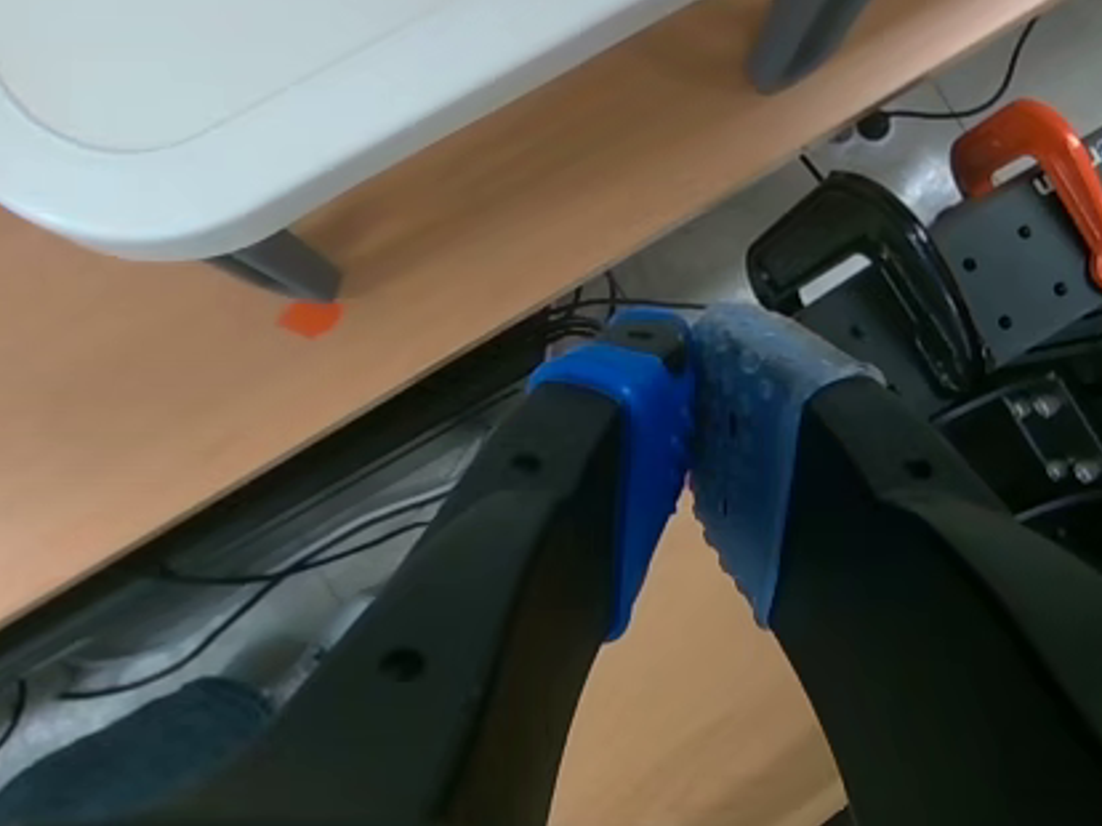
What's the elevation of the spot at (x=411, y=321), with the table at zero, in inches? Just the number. 0.0
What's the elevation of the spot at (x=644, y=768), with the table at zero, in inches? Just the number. 0.0
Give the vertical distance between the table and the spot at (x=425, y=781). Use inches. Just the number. 16.1
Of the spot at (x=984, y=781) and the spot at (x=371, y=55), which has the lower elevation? spot at (x=371, y=55)
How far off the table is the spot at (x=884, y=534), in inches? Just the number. 15.0
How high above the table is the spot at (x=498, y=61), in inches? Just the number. 8.7
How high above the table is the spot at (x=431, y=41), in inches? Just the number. 8.7
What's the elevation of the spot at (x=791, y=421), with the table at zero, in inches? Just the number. 14.4
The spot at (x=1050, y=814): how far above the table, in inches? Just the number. 15.8
